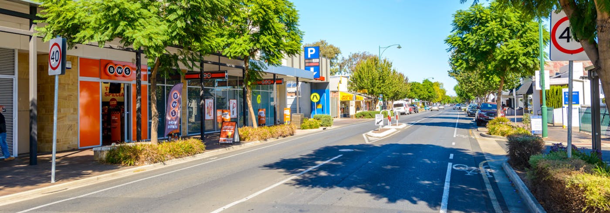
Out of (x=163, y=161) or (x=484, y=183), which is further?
(x=163, y=161)

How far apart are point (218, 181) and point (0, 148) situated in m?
8.76

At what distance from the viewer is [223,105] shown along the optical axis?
85.0ft

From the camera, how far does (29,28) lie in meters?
11.5

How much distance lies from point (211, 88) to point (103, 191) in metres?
16.3

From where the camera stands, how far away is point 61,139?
15.1 metres

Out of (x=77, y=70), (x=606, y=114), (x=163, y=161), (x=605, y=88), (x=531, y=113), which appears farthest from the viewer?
(x=531, y=113)

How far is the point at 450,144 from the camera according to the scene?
1684cm

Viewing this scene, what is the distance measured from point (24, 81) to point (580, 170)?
16704mm

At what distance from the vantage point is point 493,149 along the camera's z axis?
49.0 feet

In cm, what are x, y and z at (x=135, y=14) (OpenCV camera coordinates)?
(-464, -254, 1062)

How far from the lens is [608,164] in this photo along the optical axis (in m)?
9.67

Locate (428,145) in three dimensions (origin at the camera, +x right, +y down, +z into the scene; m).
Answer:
(5.09, 1.63, 16.02)

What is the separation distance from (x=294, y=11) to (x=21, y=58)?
38.3 ft

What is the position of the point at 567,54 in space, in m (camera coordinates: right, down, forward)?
(4.67, -0.92, 6.90)

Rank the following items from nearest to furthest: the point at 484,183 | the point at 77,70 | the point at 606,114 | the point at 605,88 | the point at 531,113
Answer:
the point at 605,88, the point at 484,183, the point at 77,70, the point at 606,114, the point at 531,113

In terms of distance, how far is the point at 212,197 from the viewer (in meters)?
7.39

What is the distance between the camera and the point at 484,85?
162ft

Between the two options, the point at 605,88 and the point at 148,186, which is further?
the point at 148,186

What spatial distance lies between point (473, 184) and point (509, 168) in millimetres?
1980

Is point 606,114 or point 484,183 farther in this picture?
point 606,114

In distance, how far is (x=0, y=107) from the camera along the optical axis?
11.8m

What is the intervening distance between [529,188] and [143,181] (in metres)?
8.43
